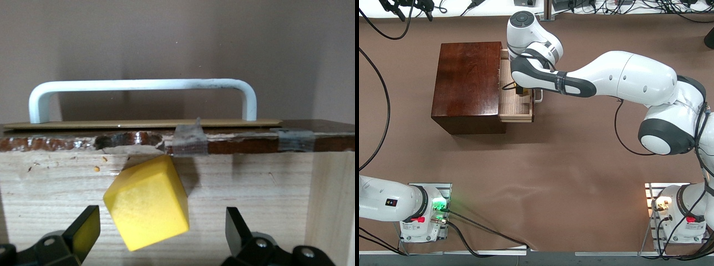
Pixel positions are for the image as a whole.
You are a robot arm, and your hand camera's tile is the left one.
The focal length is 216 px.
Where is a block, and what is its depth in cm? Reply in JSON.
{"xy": [147, 203], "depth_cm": 15.2}
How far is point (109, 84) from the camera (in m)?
0.154
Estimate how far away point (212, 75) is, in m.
0.294
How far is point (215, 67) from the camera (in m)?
0.291
